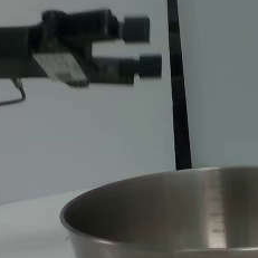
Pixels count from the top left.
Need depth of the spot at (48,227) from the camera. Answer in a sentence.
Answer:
From the viewpoint of this photo, the spot at (48,227) is 76.9cm away.
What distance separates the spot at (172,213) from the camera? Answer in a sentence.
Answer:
The camera sees the spot at (172,213) at a depth of 55.2cm.
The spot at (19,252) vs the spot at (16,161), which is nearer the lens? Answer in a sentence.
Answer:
Between the spot at (19,252) and the spot at (16,161), the one more in the foreground is the spot at (19,252).
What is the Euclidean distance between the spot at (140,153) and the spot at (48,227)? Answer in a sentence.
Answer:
The distance from the spot at (140,153) to the spot at (48,227) is 25.4cm.
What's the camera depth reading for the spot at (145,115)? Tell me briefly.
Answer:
The spot at (145,115) lies at roughly 98.7cm from the camera.
